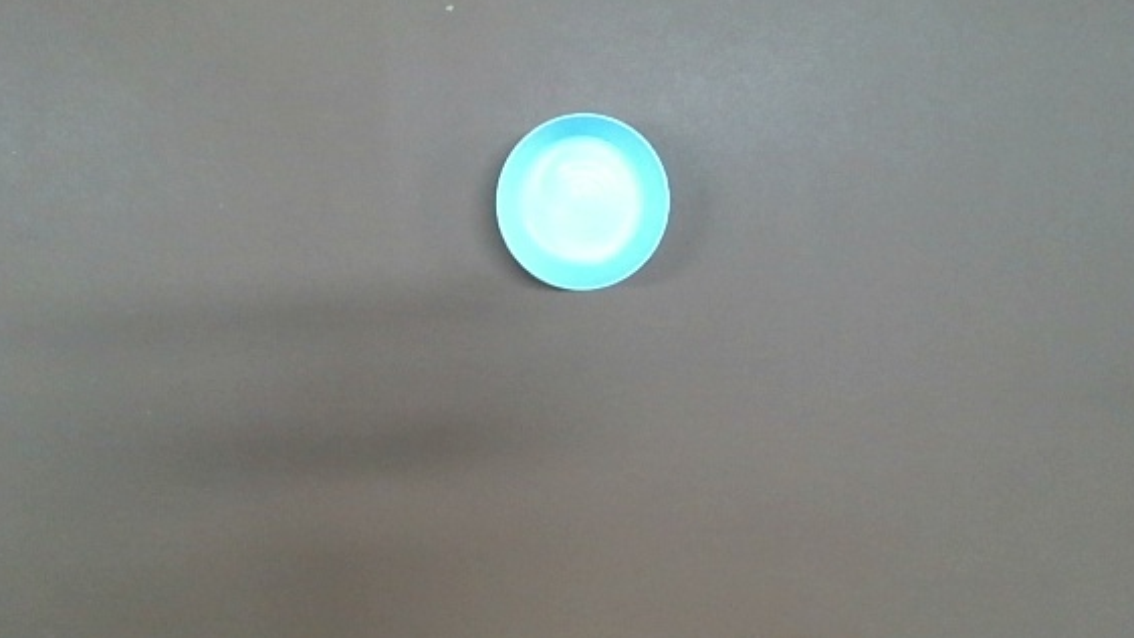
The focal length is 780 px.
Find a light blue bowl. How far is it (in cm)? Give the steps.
Pixel: (582, 182)
Opposite edges: (583, 114), (583, 289)
Span in the image = 289 - 114 = 175 px
True span ~ 12.2 cm
Depth = focal length * true span / span in the image = 780 * 12.2 / 175 = 54.4 cm
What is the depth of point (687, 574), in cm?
65.2
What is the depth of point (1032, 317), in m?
0.590
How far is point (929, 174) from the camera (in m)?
0.567
